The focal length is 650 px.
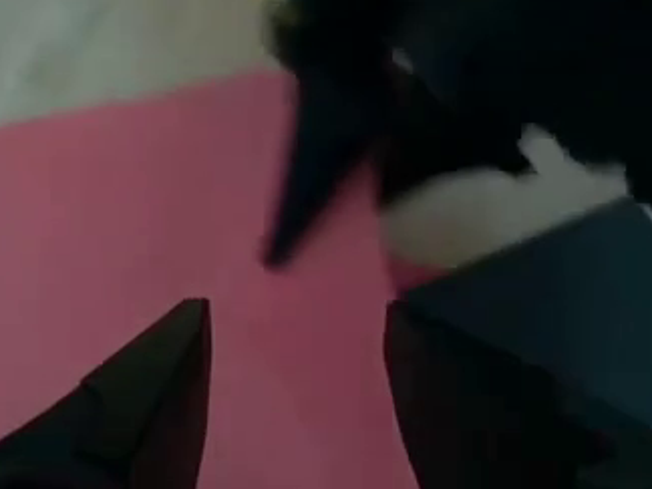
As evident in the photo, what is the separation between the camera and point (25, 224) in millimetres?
283

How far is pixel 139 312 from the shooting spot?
0.268m

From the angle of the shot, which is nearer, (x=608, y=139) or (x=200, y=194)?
(x=608, y=139)

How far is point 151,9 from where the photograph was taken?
32.9cm

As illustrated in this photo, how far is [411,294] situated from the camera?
27.3 cm

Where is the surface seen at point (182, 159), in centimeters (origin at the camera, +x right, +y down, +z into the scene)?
(-6.7, -3.9, 29.5)

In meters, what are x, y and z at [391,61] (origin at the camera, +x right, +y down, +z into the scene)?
(0.017, -0.048, 0.173)

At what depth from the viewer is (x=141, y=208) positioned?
286 mm

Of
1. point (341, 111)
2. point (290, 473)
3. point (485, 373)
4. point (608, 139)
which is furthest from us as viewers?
point (290, 473)

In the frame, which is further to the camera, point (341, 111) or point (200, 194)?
point (200, 194)

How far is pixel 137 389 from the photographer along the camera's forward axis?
70mm

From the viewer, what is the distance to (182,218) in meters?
0.284

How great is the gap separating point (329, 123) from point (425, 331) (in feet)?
0.342

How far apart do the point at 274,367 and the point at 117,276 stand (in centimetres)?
7.9

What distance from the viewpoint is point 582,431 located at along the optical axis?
2.67 inches

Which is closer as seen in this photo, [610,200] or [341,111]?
[341,111]

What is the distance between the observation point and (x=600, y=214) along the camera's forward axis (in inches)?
11.23

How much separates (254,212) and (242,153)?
0.030 meters

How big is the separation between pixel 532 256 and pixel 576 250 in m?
0.018

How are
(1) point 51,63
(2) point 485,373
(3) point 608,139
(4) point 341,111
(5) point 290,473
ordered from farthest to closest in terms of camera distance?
(1) point 51,63 > (5) point 290,473 > (4) point 341,111 > (3) point 608,139 > (2) point 485,373

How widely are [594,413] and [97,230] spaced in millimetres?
248

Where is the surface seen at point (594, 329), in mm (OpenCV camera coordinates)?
(102, 32, 267)

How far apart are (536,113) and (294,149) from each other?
8.3 centimetres
